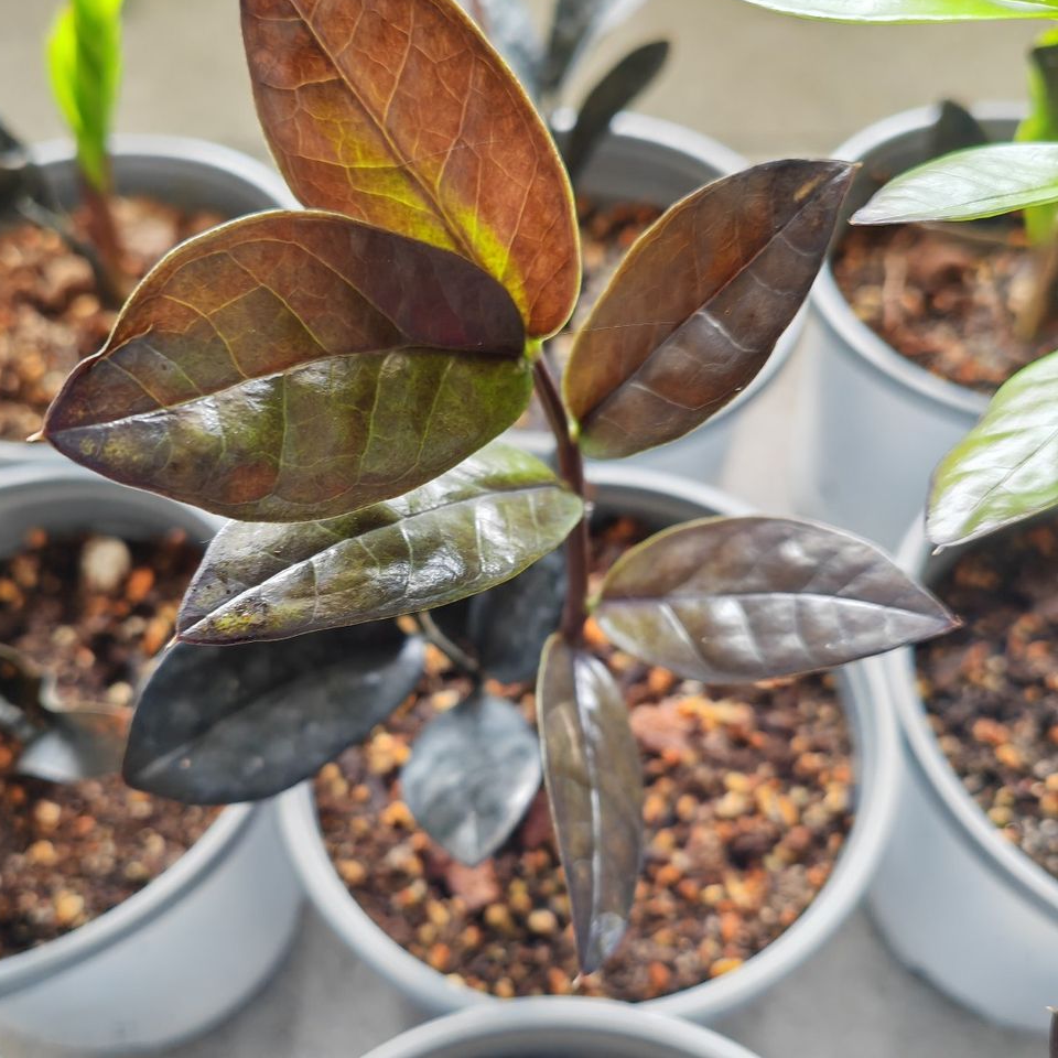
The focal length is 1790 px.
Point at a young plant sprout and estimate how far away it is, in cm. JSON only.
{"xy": [408, 414], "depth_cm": 23.0}
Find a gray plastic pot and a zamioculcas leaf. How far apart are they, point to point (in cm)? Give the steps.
Gray plastic pot: at (756, 969), depth ≈ 31.9 cm
Zamioculcas leaf: at (295, 369), depth ≈ 22.2 cm
Difference across the image ≈ 12.5 cm
Depth difference = 31.9 − 22.2 = 9.7 cm
Total distance = √(difference across the image² + depth difference²) = √(12.5² + 9.7²) = 15.8 cm
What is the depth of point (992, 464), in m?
0.23
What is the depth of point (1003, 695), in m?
0.38
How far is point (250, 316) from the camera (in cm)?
21.8
